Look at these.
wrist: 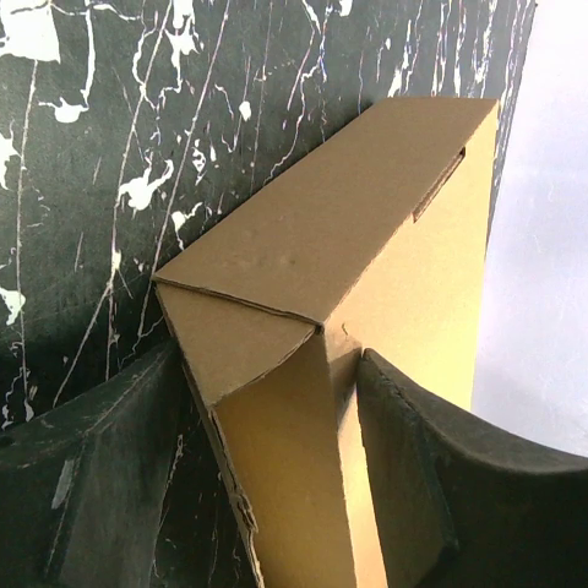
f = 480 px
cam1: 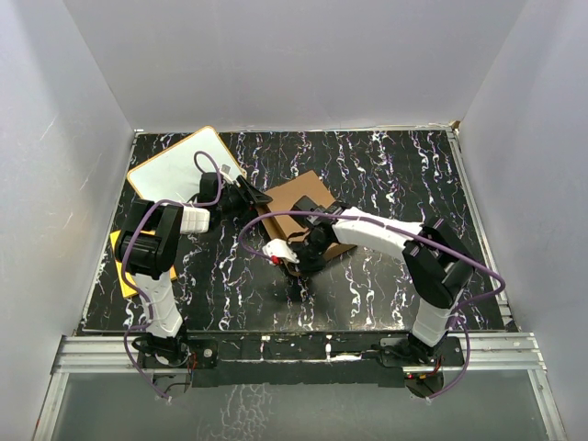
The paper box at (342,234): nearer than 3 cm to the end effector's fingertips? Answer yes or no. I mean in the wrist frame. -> No.
